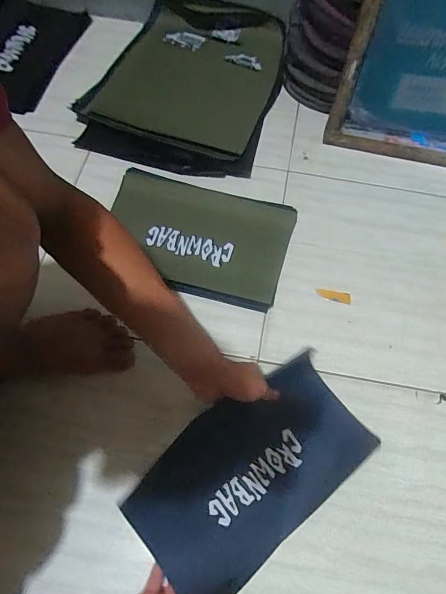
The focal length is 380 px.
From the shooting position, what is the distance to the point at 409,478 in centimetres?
52.7

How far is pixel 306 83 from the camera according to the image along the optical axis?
0.805 meters

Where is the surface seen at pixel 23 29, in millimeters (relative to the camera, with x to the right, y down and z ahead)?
(-458, -614, 938)

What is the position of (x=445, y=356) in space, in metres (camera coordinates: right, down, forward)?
(0.362, 0.098, 0.601)

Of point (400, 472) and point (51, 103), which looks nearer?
point (400, 472)

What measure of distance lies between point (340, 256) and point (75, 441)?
0.528 metres

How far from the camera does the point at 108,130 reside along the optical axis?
2.569 ft

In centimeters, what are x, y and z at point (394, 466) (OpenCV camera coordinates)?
(24.9, 24.8, 53.3)

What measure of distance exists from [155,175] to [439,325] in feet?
1.892

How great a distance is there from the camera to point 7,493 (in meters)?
0.521

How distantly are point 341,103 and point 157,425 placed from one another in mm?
675

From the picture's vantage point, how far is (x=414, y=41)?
65.3 cm

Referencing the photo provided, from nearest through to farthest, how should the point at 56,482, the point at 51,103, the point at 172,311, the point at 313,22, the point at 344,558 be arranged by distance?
the point at 172,311
the point at 344,558
the point at 56,482
the point at 313,22
the point at 51,103

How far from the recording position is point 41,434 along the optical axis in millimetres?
555

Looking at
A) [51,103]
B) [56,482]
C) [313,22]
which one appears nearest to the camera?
[56,482]

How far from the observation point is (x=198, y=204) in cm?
71.5

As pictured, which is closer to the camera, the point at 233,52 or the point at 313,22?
the point at 313,22

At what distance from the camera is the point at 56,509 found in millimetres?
518

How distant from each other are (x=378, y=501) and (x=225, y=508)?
217mm

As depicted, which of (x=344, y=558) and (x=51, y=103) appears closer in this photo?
(x=344, y=558)

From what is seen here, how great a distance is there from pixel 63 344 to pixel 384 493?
51.1cm

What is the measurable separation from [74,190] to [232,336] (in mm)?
315

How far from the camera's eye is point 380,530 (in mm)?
498
